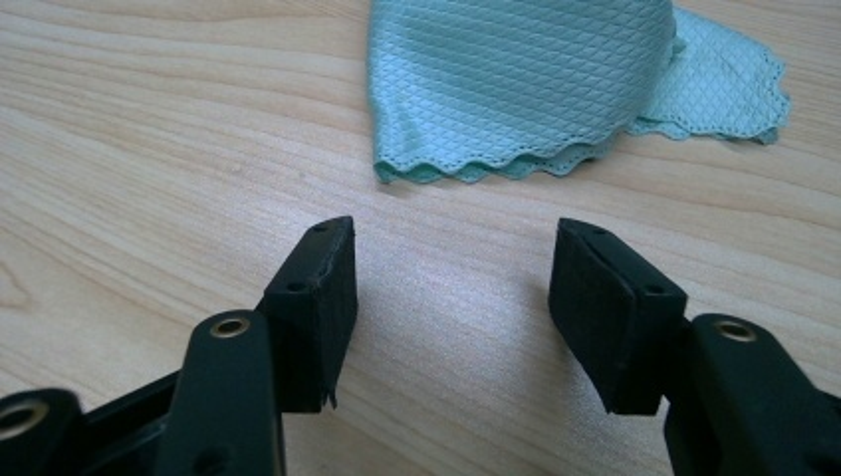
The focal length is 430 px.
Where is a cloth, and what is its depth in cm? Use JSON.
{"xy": [512, 82], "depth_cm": 12.0}
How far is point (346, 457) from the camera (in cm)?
9.1
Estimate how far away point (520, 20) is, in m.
0.113
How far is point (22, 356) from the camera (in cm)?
10.1
